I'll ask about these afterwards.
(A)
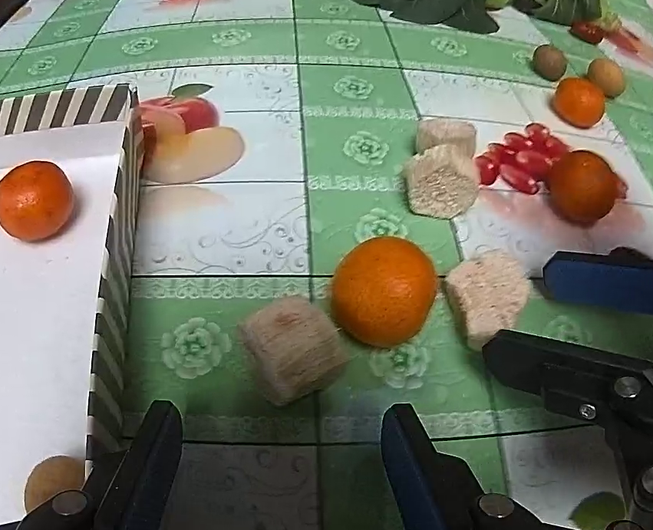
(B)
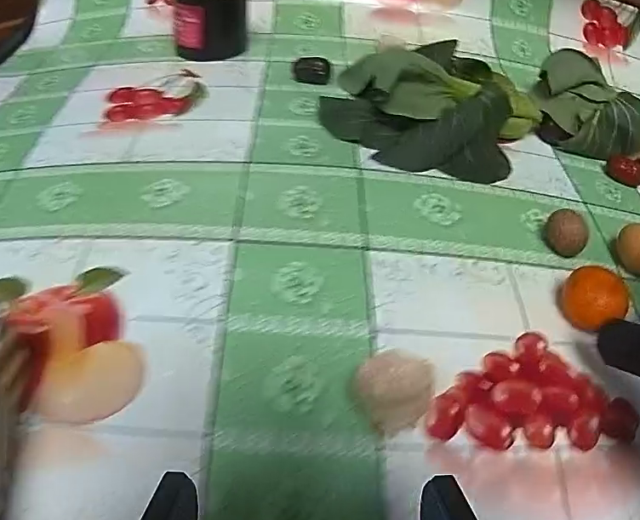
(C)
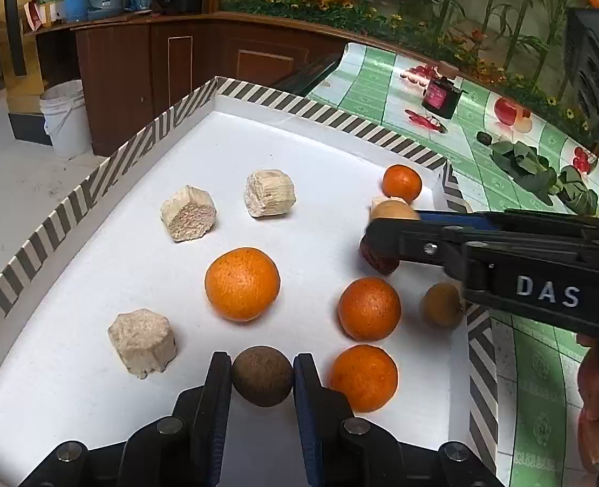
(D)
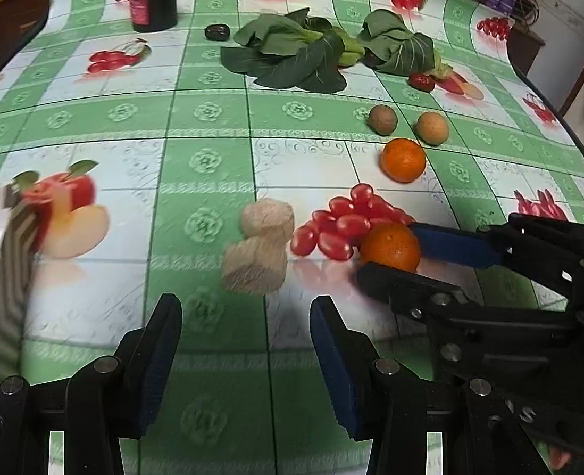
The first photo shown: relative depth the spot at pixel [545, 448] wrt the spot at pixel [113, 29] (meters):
-0.139
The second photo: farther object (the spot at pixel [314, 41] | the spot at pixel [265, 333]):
spot at pixel [314, 41]
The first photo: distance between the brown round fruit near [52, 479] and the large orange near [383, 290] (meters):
0.107
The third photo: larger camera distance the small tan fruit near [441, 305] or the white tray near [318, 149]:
white tray
